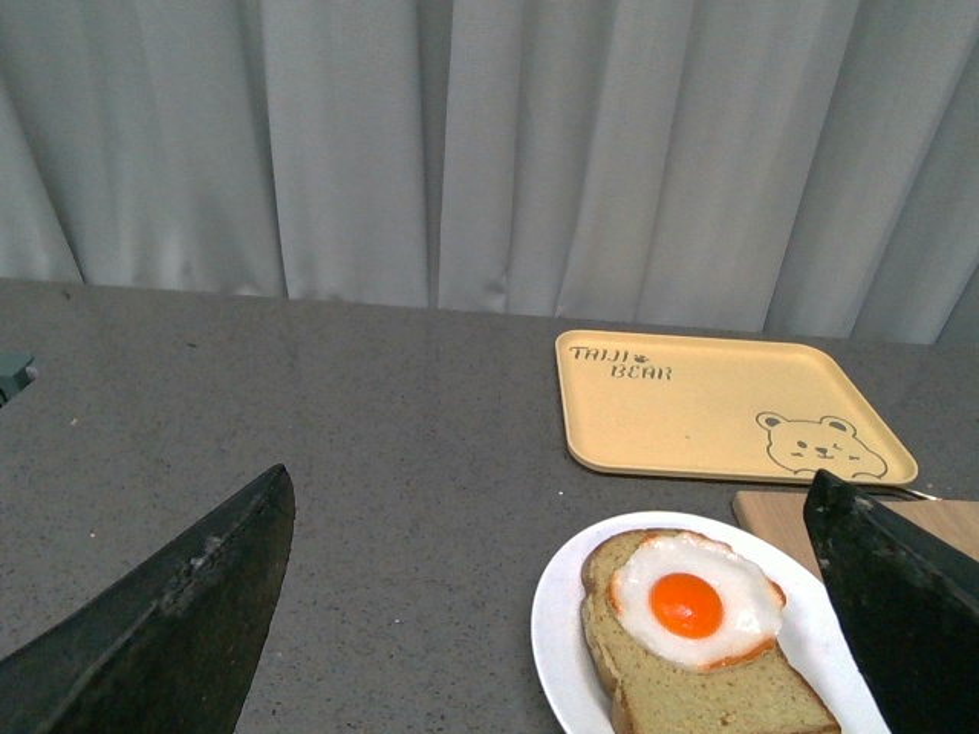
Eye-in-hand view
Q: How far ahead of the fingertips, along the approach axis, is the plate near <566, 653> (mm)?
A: 142 mm
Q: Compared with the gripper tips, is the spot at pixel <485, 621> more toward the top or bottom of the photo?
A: bottom
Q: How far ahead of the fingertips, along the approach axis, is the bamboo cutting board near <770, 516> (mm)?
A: 272 mm
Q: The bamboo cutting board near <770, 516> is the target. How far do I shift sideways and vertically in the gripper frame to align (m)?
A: 0.207 m right and 0.261 m down
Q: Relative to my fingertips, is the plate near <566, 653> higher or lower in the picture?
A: lower
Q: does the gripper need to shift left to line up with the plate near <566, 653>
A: no
